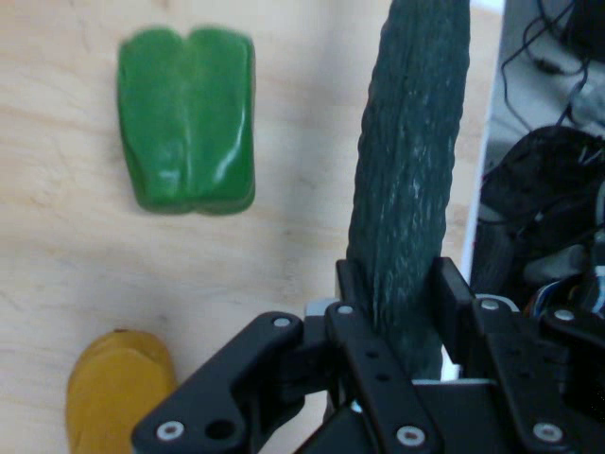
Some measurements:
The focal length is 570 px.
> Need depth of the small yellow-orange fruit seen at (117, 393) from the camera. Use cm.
23.5
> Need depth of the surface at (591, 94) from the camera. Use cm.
96.3
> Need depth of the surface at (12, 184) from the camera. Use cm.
29.8
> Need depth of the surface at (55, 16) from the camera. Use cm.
31.5
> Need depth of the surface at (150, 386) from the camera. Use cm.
23.8
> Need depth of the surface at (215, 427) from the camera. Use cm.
10.6
